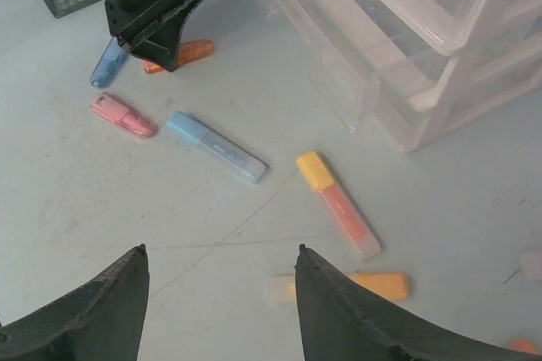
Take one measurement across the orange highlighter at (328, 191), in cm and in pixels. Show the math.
Real size ~ 11.4 cm
Edge pixels: (303, 155), (373, 255)
Apparent size = sqrt((373 - 303)**2 + (255 - 155)**2) = 122 px
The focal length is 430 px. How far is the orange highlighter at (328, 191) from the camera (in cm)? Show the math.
Distance = focal length * real size / apparent size = 430 * 11.4 / 122 = 40.2 cm
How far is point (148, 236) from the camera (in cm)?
42.2
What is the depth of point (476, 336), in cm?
34.5
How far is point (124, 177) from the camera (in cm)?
45.4
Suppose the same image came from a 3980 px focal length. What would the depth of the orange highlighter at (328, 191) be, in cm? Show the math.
Distance = focal length * real size / apparent size = 3980 * 11.4 / 122 = 371.9 cm
